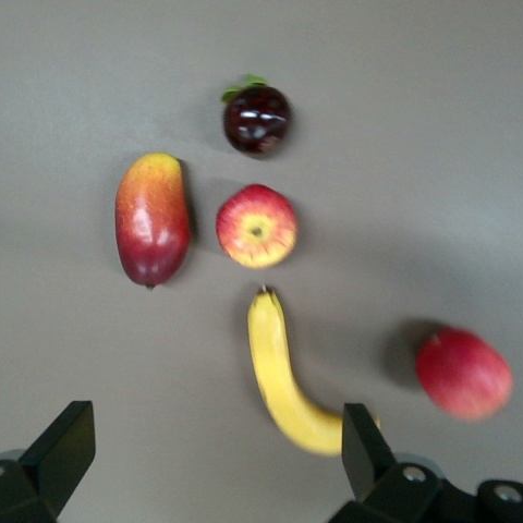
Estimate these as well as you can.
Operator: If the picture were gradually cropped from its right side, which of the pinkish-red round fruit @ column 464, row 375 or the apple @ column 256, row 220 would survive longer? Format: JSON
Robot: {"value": "the apple"}
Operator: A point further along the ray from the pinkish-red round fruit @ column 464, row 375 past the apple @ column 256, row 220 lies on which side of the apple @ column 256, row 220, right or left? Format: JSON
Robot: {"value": "left"}
